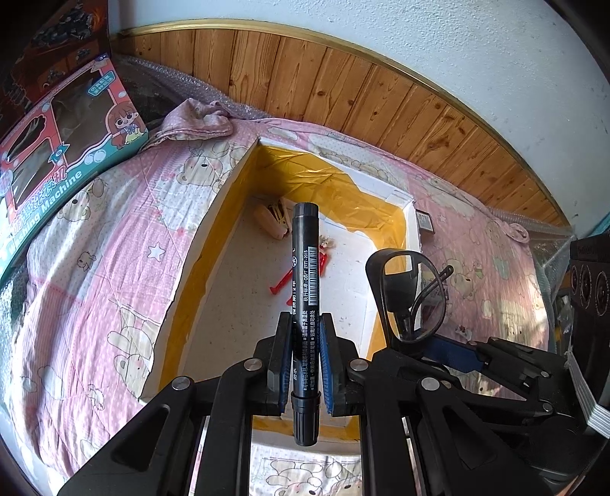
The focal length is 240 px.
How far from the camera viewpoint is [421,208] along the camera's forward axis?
477 millimetres

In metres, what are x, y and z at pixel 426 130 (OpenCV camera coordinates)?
(0.280, -0.294, 0.427)

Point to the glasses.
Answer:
(413, 301)

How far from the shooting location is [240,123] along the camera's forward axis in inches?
17.51

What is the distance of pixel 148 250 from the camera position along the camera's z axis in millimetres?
282

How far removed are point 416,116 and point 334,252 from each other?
1.204ft

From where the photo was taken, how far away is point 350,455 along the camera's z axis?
140mm

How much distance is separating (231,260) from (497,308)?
596 mm

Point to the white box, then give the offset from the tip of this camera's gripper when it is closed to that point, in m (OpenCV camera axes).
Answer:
(214, 213), offset (-0.092, -0.080, 0.091)

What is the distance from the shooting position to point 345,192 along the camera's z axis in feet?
1.02

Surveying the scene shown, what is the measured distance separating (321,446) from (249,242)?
0.27m

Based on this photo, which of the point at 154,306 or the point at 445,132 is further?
the point at 445,132

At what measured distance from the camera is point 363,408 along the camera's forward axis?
6.2 centimetres

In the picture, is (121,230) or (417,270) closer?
(417,270)

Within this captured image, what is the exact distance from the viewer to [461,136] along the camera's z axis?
40.8 cm

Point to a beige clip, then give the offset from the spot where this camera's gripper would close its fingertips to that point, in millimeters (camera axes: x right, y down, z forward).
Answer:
(273, 221), offset (-45, -87, 198)

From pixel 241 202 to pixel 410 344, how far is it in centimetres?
27.6

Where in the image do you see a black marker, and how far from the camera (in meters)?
[305, 263], 0.116 meters

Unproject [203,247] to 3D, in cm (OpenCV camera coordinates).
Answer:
(-10.2, -1.1, 21.9)

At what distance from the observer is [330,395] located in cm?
7.1

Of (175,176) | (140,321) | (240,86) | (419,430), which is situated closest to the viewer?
(419,430)
